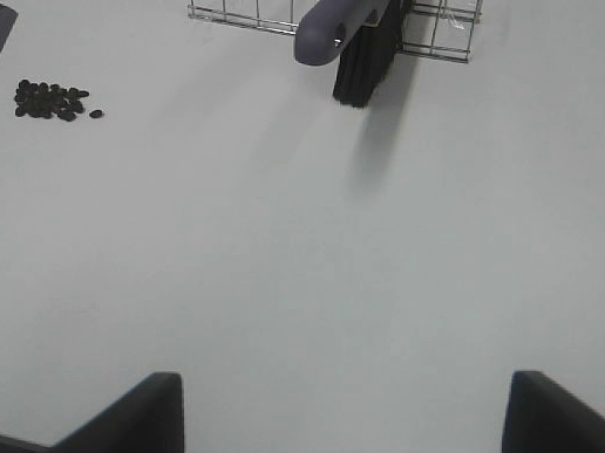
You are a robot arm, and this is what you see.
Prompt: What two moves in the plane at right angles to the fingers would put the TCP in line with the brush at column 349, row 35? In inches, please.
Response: 0.4 inches to the right and 2.9 inches up

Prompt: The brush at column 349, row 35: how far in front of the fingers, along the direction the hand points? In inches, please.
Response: 12.7 inches

